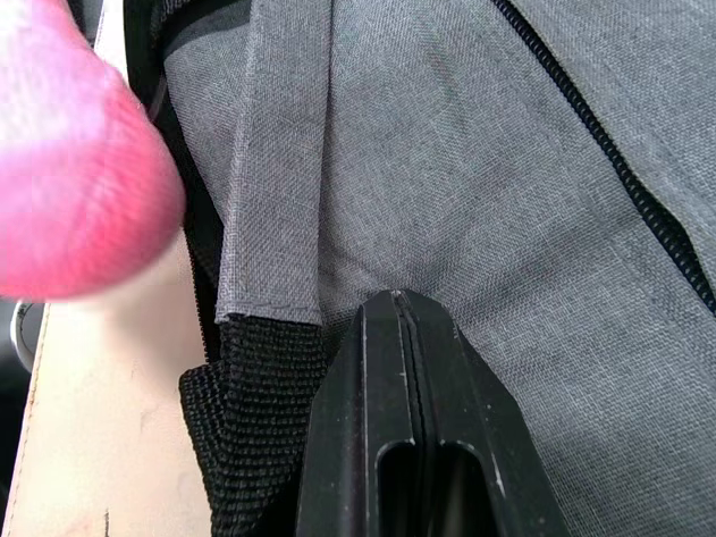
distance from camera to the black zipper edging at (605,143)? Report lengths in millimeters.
About 89 millimeters.
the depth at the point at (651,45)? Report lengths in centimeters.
It's roughly 8.8 centimeters from the lens.
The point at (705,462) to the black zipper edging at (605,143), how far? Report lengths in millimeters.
Around 59 millimeters, point to point.
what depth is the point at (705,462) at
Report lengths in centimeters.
Looks like 7.0 centimeters.
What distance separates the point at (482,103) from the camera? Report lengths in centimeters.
10.0 centimeters.
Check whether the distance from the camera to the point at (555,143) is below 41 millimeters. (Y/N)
N
